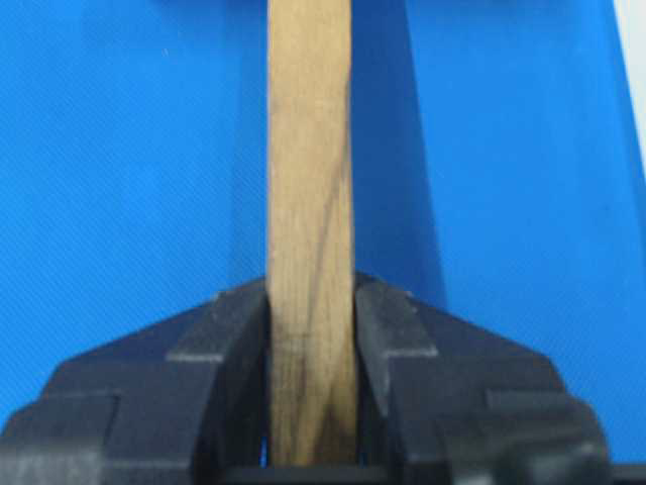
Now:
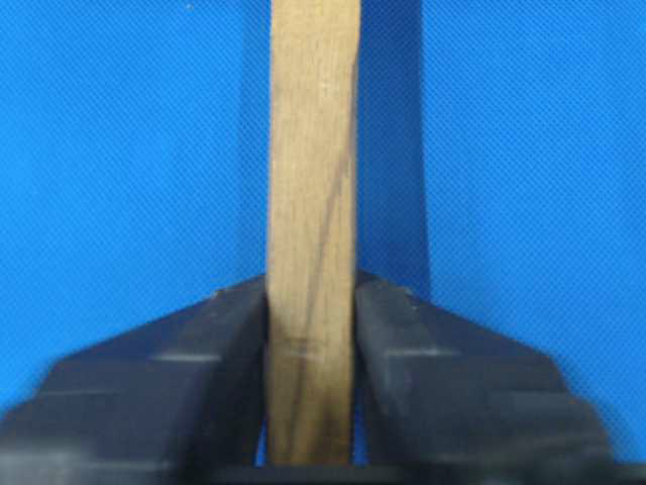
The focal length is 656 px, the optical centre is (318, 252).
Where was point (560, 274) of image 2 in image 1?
[517, 288]
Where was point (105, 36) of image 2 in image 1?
[88, 101]
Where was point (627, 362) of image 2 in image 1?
[583, 362]
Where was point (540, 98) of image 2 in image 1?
[485, 133]
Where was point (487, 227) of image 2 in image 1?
[448, 251]
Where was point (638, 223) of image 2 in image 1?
[581, 238]
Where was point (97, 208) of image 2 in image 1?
[90, 258]
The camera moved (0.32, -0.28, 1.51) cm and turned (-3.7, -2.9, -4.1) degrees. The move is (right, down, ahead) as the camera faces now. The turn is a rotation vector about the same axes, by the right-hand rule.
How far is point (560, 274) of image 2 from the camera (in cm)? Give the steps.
In image 1: (517, 288)
Lens distortion: small
With the camera's turn undone = (517, 288) rotated by (3.7, 2.9, 4.1) degrees = (552, 261)
Disparity in y = 261 - 274 = -13 px
Pixels from centre = 261 - 252 = 9 px
Depth = (focal length * move down - pixels from centre * move ahead) / disparity = (656 * (-0.28) - 9 * 1.51) / (-13) = (-183.68 - 13.59) / (-13) = -197.27 / (-13) = 15.2 cm
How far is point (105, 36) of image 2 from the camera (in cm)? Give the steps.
In image 1: (88, 101)
Lens distortion: small
With the camera's turn undone = (88, 101) rotated by (3.7, 2.9, 4.1) degrees = (134, 43)
Disparity in x = 134 - 105 = 29 px
Pixels from centre = 134 - 318 = -184 px
Depth = (focal length * move right - pixels from centre * move ahead) / disparity = (656 * 0.32 - (-184) * 1.51) / 29 = (209.92 - (-277.84)) / 29 = 487.76 / 29 = 16.8 cm
